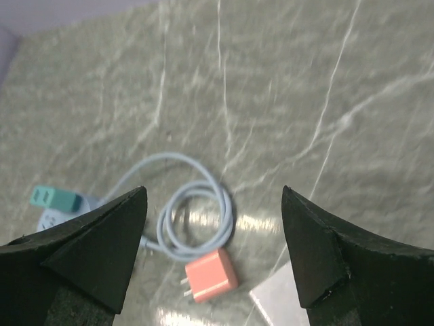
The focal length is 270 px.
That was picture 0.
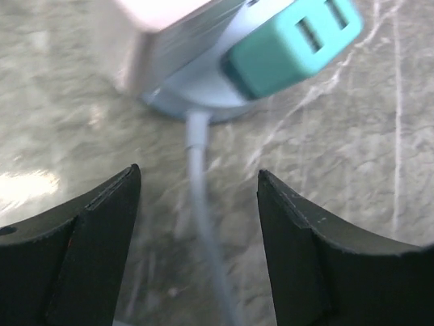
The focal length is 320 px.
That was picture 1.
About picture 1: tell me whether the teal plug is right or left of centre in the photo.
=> right
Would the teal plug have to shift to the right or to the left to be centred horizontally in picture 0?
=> right
